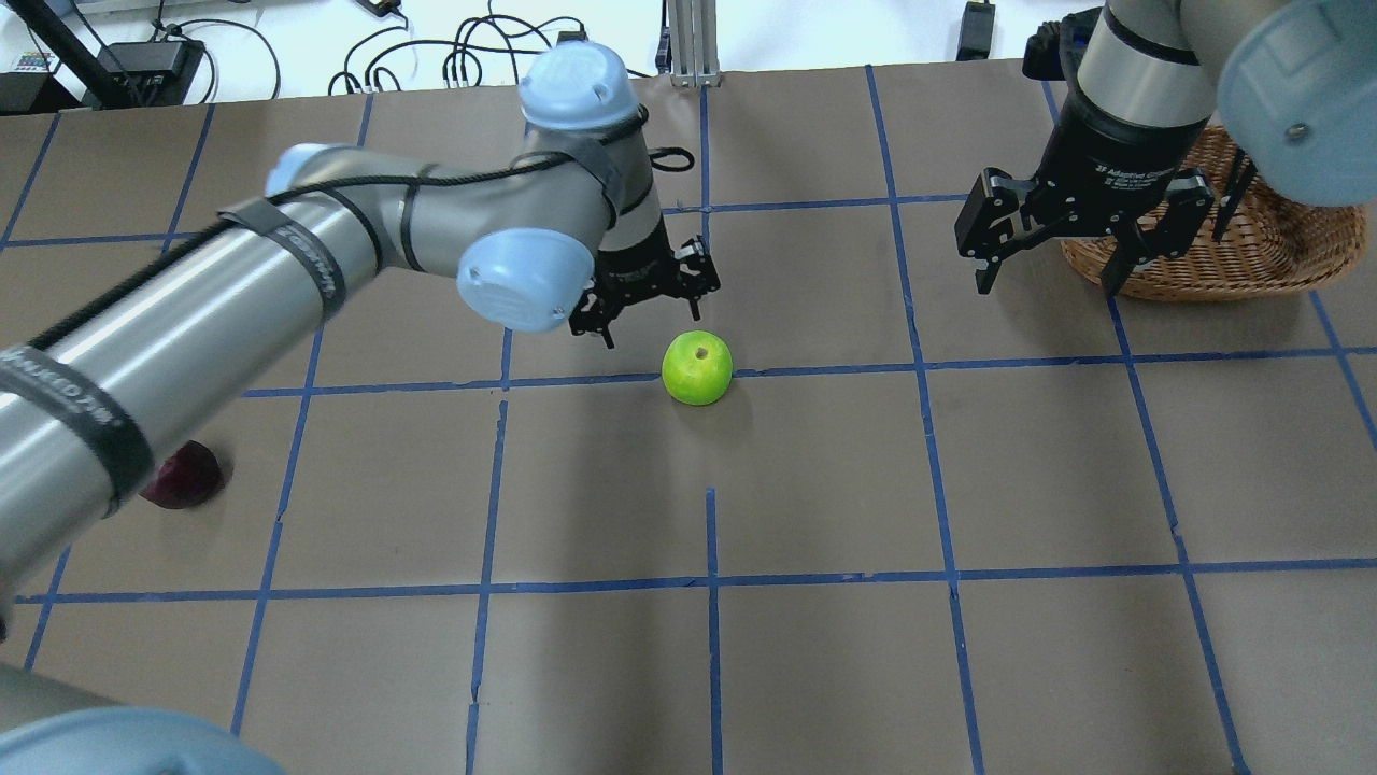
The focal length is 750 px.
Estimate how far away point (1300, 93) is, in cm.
26.0
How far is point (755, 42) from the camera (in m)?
1.216
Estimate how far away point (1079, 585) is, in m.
0.766
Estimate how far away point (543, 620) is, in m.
0.777
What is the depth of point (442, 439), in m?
0.869
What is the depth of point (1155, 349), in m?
0.867
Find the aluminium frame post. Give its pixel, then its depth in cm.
(692, 24), 97.1 cm
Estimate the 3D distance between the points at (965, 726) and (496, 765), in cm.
45.1
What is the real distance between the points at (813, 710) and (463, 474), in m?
0.451
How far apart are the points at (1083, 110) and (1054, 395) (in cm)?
48.3
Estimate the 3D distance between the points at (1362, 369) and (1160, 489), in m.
0.285
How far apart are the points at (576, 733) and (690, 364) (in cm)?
39.0
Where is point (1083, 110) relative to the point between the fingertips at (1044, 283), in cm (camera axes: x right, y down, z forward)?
-4.0, -8.2, -13.5
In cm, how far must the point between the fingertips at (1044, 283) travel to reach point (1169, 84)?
20.5
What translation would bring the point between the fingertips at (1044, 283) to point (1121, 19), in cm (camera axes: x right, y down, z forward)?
-5.1, -10.6, -19.1
